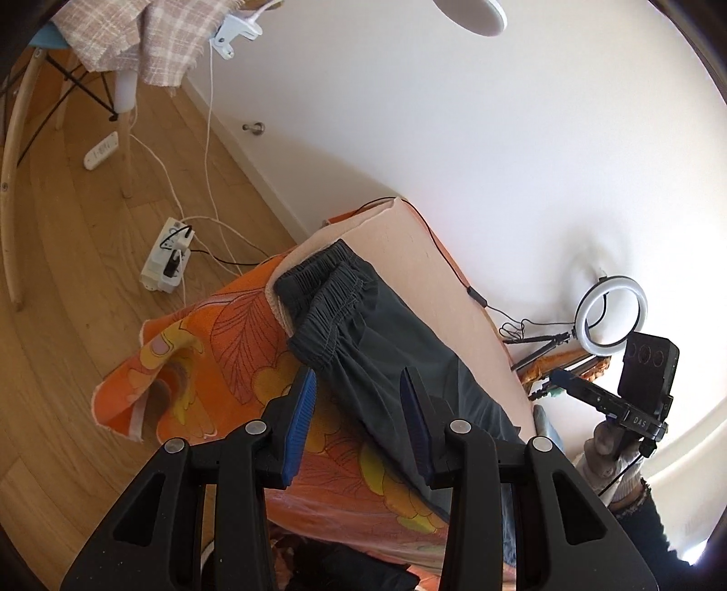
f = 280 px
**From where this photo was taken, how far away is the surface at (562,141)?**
0.463 m.

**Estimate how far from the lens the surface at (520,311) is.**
0.708 m.

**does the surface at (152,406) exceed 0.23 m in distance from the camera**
Yes.

